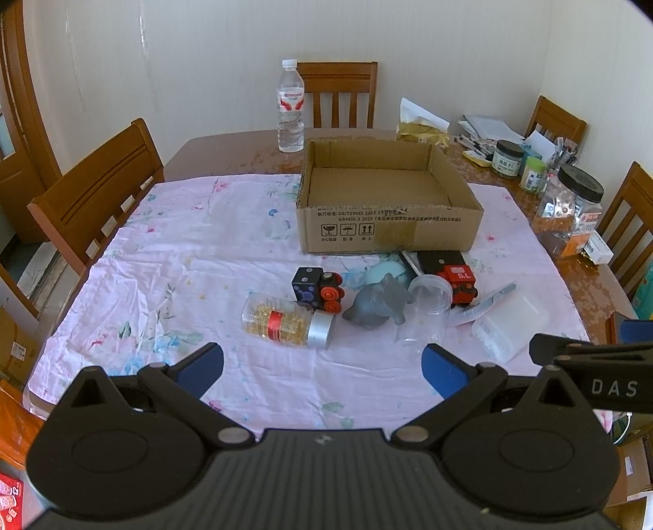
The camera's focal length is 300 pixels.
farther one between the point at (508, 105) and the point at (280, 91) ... The point at (508, 105)
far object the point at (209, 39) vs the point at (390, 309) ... The point at (209, 39)
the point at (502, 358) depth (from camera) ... 29 cm
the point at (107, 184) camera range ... 54 cm
